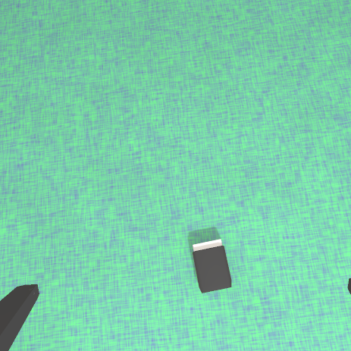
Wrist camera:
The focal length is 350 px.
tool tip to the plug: 9.5 in.
